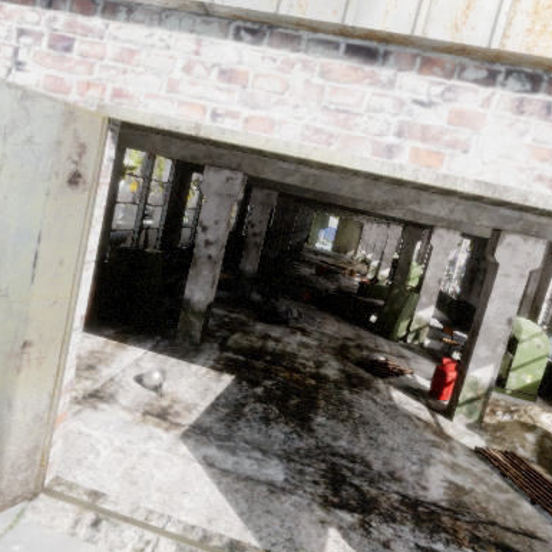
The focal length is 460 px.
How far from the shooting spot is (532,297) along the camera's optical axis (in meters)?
14.9

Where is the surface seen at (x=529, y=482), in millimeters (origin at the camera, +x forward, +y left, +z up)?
(7599, -3963, -3237)

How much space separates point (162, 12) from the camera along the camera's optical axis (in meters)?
3.96

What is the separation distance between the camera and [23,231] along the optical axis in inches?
145

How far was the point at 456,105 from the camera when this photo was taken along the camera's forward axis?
3778mm

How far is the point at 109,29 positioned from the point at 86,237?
192 centimetres

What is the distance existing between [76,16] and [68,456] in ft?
15.6

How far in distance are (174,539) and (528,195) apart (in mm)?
4499

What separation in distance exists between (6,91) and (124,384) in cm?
535

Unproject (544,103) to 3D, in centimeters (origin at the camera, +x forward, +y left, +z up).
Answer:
(370, -209, 136)

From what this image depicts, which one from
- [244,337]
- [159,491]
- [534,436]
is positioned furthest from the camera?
[244,337]

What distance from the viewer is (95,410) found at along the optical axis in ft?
21.4

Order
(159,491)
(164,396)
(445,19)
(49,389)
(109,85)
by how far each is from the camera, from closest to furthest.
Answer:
(445,19)
(109,85)
(49,389)
(159,491)
(164,396)

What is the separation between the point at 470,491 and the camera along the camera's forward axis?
706 centimetres

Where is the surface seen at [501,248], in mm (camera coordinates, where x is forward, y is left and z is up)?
(9077, -4280, 538)

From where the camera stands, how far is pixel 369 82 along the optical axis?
3833mm

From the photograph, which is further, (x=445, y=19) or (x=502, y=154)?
(x=502, y=154)

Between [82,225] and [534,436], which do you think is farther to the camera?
[534,436]

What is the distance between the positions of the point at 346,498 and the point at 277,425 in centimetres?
178

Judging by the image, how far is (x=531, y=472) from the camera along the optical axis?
7986 mm

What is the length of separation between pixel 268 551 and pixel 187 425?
244 centimetres

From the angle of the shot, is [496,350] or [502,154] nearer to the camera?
[502,154]

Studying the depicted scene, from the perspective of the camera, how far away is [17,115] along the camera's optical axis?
336 cm
